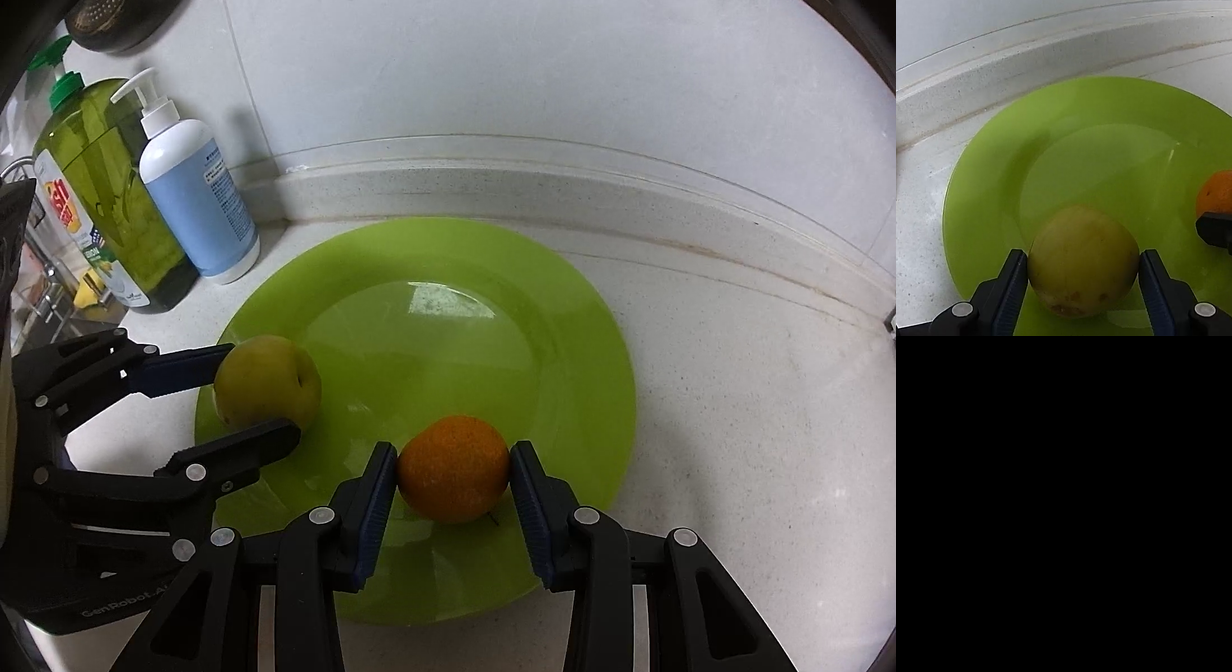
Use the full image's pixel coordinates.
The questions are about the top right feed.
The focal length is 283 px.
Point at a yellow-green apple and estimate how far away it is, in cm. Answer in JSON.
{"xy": [1084, 263], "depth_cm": 10.2}
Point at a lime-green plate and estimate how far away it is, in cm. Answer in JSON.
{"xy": [1086, 129], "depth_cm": 20.5}
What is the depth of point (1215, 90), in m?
0.254
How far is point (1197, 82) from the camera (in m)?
0.261
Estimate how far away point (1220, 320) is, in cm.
6.7
